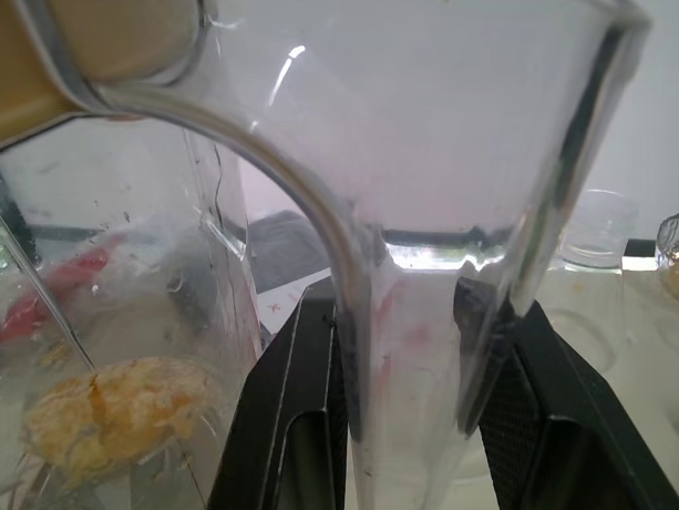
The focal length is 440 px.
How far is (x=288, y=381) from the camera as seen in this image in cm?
6.2

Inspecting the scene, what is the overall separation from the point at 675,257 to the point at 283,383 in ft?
1.599

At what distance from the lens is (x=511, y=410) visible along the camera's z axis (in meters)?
0.066

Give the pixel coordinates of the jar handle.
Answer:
[411,357]

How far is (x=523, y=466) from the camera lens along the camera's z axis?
63 millimetres

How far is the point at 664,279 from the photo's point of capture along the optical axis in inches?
16.49

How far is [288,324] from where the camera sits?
7.1 cm

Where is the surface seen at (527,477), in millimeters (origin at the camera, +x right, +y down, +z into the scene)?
(27, 32, 63)

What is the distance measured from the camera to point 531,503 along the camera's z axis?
0.065 m

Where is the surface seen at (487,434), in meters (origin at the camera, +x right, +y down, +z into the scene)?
(0.026, 0.031, 0.076)

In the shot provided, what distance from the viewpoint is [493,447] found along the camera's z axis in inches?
2.88

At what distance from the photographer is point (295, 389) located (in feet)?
0.201
